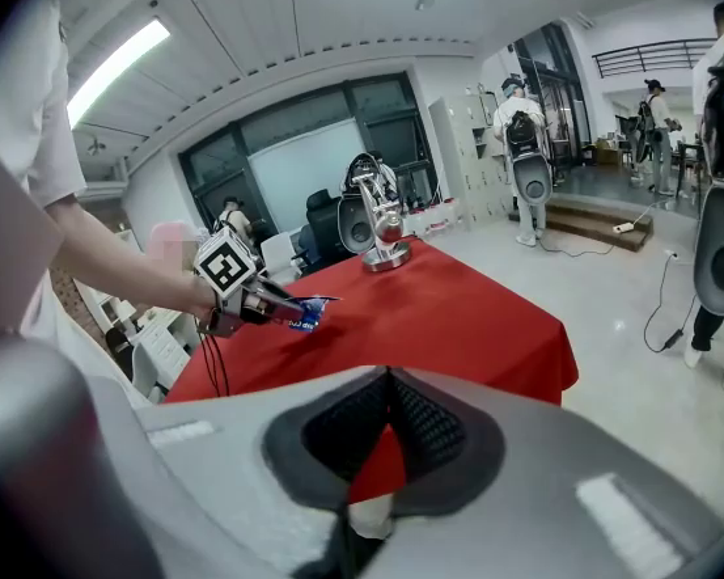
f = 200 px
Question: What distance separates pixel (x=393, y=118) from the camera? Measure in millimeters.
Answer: About 2242 millimeters.

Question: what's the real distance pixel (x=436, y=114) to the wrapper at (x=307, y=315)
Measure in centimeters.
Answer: About 294 centimeters.

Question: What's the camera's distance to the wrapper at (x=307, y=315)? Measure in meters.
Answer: About 0.37 meters.

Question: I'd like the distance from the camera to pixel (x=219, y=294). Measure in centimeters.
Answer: About 26 centimeters.

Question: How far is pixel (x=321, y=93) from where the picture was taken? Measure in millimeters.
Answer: About 2028 millimeters.

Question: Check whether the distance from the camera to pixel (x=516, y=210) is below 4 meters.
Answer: Yes.

